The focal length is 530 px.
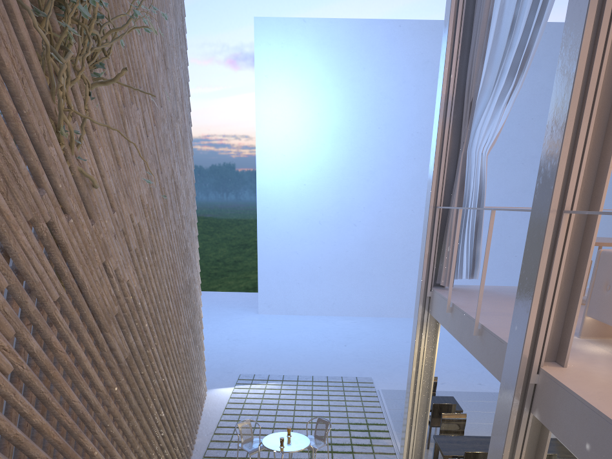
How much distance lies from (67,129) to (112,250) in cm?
50

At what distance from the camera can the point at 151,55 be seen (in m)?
3.37

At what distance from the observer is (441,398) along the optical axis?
452 centimetres

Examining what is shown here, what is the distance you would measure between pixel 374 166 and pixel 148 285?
24.3 feet

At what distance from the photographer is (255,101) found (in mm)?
9800

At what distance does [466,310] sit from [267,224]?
724 centimetres

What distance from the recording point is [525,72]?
3.60 m

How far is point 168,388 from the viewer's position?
3.08m

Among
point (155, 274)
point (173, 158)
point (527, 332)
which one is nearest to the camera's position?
point (527, 332)

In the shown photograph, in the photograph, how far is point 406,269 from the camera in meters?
9.86

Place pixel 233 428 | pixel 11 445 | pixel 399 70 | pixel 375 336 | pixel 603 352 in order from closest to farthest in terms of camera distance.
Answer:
pixel 11 445 → pixel 603 352 → pixel 233 428 → pixel 375 336 → pixel 399 70

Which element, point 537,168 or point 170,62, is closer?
point 170,62

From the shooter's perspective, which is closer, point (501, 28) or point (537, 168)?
point (501, 28)

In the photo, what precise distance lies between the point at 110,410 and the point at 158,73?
224 centimetres

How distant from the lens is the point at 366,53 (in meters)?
9.75

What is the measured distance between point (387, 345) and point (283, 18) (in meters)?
5.18

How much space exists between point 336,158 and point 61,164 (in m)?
8.32

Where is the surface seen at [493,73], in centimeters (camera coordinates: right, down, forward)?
(106, -81, 356)

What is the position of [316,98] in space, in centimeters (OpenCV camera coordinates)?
(17, -190, 978)

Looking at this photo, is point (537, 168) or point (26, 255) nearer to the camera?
point (26, 255)

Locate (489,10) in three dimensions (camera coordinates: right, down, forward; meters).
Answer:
(0.93, -1.03, 3.33)

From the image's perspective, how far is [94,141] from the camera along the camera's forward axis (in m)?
2.02

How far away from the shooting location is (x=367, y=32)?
9.74 m
